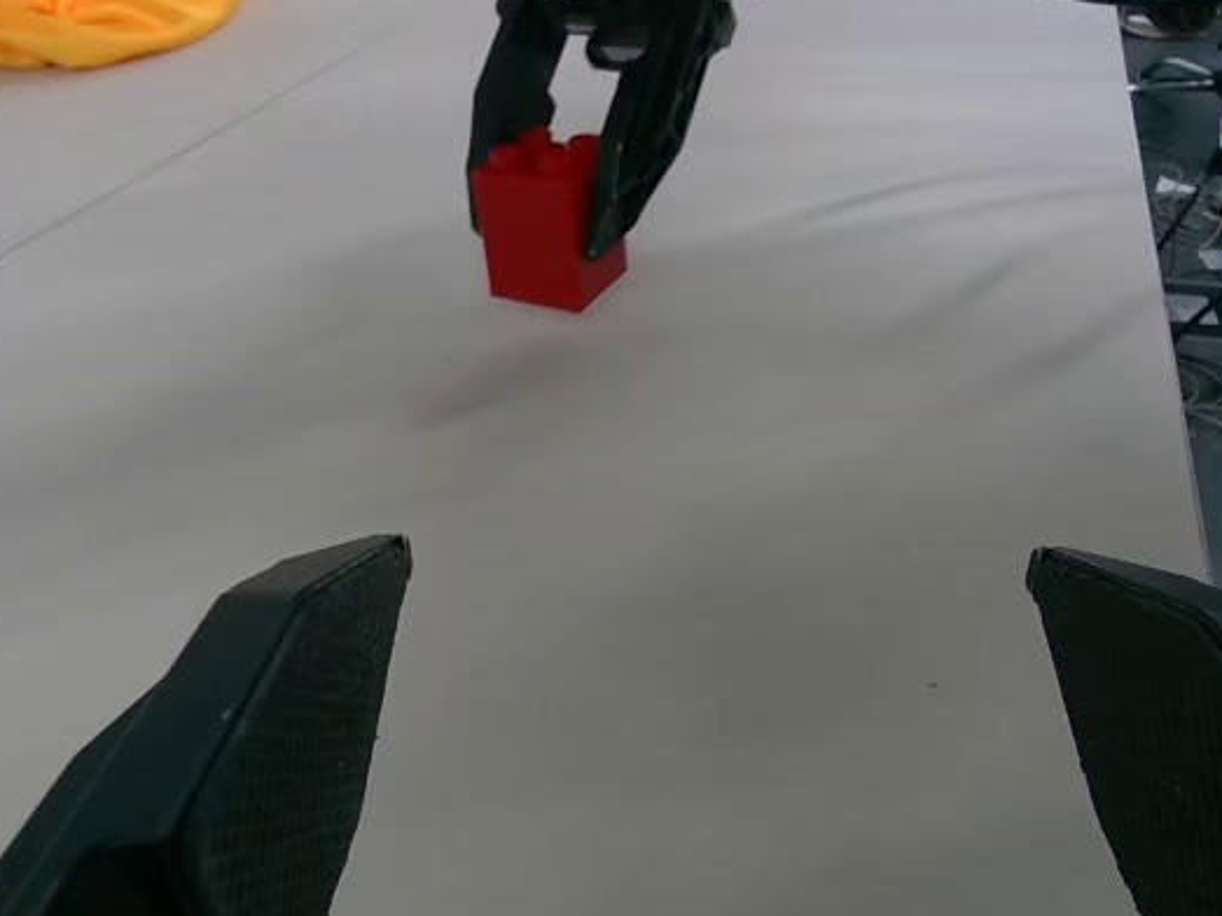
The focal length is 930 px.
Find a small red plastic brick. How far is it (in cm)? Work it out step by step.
Pixel: (533, 185)
Opposite edges: (534, 132), (565, 310)
Apparent size = √((565 − 534)² + (310 − 132)²) = 181 px
Actual size ≈ 5.2 cm
Depth = focal length × actual size ÷ apparent size = 930 × 5.2 ÷ 181 = 26.7 cm
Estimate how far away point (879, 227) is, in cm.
36.0
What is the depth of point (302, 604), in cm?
7.5
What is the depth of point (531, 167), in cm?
26.7
